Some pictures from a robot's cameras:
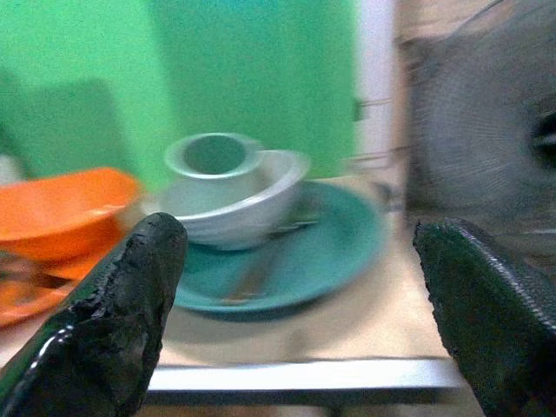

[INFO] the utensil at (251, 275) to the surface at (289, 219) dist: 3.1 in
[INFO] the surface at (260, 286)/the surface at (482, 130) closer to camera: The surface at (260, 286)
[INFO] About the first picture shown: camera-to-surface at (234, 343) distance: 9.5 in
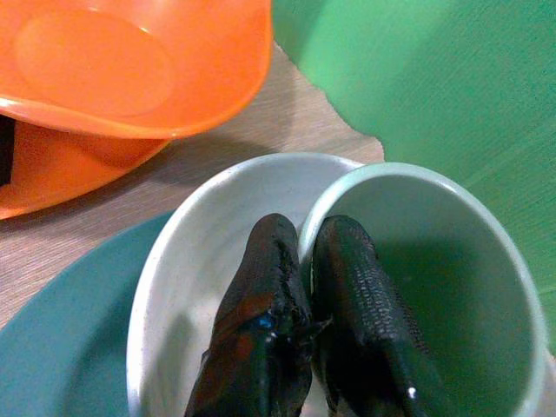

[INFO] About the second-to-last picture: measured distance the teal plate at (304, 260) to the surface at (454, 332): 9.0 in
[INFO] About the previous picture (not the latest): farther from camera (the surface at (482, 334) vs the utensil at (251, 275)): The utensil at (251, 275)
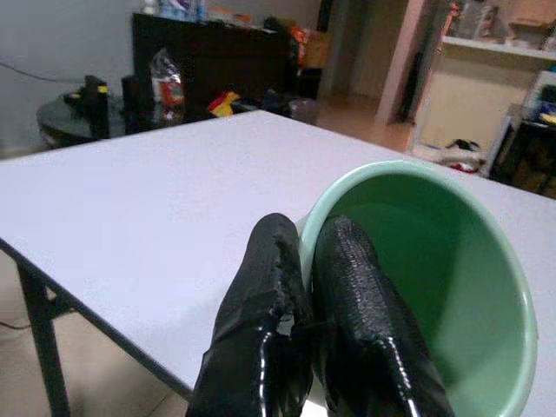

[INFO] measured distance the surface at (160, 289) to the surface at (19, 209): 8.5 in
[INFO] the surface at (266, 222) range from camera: 3.4 in
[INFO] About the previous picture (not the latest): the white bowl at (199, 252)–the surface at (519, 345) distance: 4.0 in
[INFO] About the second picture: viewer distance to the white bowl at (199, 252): 5.1 in
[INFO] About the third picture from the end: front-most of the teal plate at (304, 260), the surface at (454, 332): The surface at (454, 332)
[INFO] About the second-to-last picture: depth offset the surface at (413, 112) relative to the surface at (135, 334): 5.1 in
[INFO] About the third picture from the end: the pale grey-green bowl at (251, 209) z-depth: 11.0 in
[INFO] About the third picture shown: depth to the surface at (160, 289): 12.7 in
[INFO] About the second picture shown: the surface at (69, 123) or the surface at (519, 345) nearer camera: The surface at (519, 345)
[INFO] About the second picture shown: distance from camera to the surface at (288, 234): 3.3 in
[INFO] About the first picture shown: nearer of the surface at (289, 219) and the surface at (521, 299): The surface at (521, 299)
